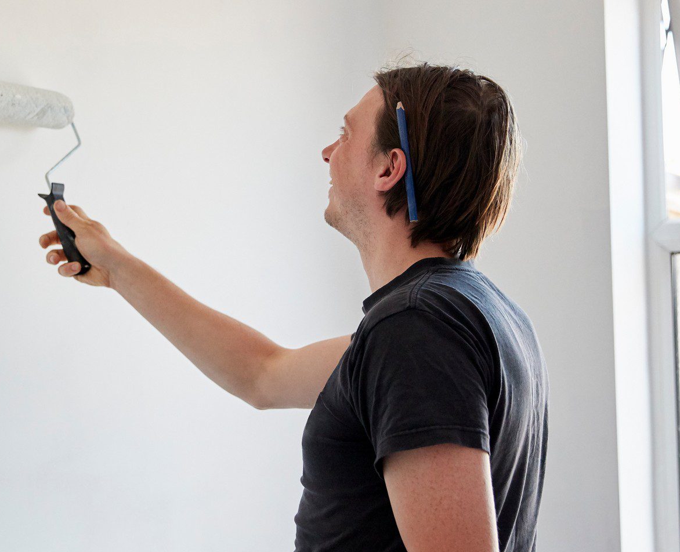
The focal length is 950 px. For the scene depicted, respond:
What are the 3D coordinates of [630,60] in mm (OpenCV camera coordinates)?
(679, -505, 2268)

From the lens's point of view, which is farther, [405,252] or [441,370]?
[405,252]

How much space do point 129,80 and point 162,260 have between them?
1.00ft

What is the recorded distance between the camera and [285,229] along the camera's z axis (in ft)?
6.46

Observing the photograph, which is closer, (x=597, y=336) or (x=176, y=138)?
(x=176, y=138)

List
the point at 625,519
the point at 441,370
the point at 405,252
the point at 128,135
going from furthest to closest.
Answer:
1. the point at 625,519
2. the point at 128,135
3. the point at 405,252
4. the point at 441,370

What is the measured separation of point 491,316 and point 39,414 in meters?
0.75

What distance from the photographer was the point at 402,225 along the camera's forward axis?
1.15 metres

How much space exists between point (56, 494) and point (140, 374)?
0.83 ft

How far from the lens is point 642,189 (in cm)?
229

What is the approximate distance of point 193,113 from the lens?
171cm

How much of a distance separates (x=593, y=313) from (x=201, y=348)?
1046mm

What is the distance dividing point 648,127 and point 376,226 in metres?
1.36

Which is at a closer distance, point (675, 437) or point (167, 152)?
point (167, 152)

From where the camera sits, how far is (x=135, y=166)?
1578mm

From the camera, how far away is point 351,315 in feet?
7.35

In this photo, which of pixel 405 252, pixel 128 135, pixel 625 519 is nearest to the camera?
pixel 405 252

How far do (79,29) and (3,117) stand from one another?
271mm

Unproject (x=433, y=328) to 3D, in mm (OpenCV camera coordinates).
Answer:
(87, 49, 887)

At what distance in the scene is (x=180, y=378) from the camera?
165 centimetres

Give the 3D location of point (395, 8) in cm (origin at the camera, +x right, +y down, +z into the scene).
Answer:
(14, -66, 238)

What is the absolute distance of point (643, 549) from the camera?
85.2 inches

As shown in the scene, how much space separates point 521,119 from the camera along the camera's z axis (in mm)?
2211
